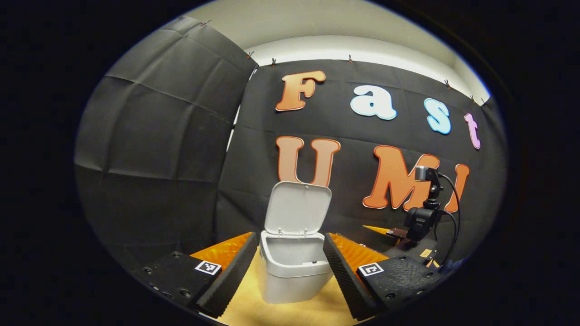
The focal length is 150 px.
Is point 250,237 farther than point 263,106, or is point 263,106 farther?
point 263,106

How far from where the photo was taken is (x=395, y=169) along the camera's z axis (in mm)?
531

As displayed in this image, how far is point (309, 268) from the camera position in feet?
0.825

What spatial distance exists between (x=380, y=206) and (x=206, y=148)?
922 millimetres

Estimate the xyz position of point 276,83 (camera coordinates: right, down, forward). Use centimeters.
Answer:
(-9.3, -64.1, 85.2)

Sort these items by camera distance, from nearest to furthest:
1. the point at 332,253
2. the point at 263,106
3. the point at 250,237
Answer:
the point at 332,253, the point at 250,237, the point at 263,106

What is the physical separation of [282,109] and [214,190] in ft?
2.203

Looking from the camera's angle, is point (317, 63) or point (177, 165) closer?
point (177, 165)

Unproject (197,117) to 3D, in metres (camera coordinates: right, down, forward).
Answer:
(-0.451, -0.264, 0.567)

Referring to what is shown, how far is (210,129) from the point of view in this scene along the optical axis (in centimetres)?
67.2

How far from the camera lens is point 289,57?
867mm

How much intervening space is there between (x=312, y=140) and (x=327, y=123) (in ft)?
0.438

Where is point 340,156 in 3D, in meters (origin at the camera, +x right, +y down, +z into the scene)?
(0.236, -0.044, 0.648)

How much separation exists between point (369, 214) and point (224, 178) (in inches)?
32.15

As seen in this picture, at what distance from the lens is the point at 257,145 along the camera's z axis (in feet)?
2.656

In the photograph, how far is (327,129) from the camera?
69.4cm

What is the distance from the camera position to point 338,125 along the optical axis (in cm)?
67.2

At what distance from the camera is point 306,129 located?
742mm

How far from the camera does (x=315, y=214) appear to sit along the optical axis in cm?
47.2

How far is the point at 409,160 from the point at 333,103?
51.4cm

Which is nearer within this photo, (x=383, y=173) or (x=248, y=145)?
(x=383, y=173)

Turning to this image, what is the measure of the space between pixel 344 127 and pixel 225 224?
92.6 centimetres

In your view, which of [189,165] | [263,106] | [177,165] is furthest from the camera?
[263,106]
